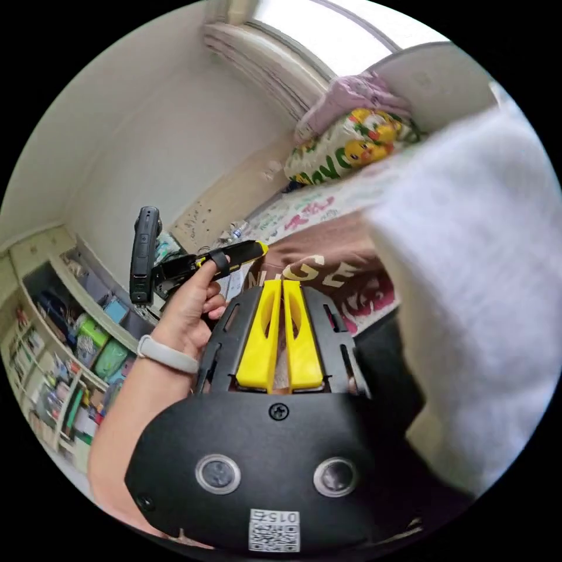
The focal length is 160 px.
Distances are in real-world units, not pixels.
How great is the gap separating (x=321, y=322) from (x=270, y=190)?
6.724 feet

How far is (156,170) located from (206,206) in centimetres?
89.6

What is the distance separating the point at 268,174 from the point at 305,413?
2177 mm

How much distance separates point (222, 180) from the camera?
1.665 metres

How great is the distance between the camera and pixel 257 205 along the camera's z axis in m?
1.792

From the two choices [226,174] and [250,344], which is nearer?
[250,344]

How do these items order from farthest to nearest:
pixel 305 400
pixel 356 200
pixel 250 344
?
pixel 356 200 > pixel 250 344 > pixel 305 400

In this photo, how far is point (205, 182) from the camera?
5.317ft

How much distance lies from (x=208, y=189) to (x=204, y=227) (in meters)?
0.470

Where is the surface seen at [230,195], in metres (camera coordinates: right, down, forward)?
(-0.594, -1.033, 1.726)

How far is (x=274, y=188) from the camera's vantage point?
5.861 feet

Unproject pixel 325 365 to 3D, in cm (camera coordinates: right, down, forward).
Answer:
(1.9, 3.4, 6.3)

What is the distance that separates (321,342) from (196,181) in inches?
87.26

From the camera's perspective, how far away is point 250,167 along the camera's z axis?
1.676 m

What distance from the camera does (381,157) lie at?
547 millimetres

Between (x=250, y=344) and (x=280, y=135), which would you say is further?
(x=280, y=135)

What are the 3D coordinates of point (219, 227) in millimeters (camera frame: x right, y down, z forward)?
(-710, -656, 1776)

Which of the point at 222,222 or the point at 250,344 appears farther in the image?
the point at 222,222

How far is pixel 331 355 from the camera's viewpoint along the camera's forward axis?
0.066m

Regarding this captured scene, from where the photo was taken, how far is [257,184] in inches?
68.79

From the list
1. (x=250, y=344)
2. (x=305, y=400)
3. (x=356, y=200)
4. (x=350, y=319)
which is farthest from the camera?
(x=356, y=200)

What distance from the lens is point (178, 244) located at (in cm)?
176.9
